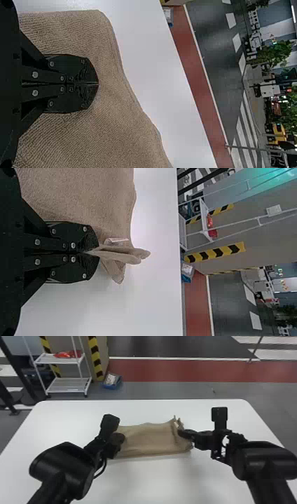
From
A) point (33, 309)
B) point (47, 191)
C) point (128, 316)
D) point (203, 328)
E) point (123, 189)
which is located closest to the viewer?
point (33, 309)

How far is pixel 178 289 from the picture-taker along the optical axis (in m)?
0.390

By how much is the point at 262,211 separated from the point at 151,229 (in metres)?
1.991

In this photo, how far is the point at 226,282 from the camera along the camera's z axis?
3.943m

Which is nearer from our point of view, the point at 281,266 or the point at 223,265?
the point at 223,265

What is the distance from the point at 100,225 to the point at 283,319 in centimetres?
1449.5

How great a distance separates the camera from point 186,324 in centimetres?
193.6

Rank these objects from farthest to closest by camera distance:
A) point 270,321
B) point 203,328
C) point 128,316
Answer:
point 270,321
point 203,328
point 128,316

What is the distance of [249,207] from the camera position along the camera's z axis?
1910mm

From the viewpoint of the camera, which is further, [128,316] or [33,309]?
[128,316]

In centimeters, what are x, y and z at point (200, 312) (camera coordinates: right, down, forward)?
(75.4, 93.8, 231.8)

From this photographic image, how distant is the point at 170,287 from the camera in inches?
14.45

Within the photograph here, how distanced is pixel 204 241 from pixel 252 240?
1.846ft

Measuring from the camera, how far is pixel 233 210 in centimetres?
204.3

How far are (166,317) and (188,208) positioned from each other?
2472 millimetres

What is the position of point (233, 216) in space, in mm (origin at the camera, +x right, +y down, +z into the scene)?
(1092, -462, 2009)

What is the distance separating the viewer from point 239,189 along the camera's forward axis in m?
2.051

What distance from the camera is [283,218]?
1502 millimetres

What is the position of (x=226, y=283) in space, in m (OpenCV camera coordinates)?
(1.963, 0.824, 3.917)

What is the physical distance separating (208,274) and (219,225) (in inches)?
38.42

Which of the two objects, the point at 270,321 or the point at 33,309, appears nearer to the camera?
the point at 33,309

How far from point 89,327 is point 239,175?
8.876 feet

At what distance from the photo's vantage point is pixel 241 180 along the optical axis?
7.027 feet
